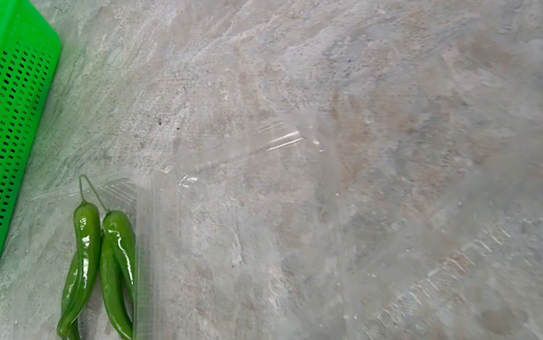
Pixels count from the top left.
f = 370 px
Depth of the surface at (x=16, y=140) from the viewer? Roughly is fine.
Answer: ~364 millimeters
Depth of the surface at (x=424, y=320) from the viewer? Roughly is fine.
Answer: ~247 millimeters
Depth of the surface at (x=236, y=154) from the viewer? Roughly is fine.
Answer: ~313 millimeters
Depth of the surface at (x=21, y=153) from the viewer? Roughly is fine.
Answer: ~374 millimeters
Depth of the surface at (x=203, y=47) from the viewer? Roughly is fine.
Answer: ~358 millimeters
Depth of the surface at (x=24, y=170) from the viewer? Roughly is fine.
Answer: ~389 millimeters
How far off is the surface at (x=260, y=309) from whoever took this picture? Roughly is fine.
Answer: ~273 millimeters
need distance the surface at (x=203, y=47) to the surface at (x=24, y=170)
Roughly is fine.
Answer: ~253 millimeters
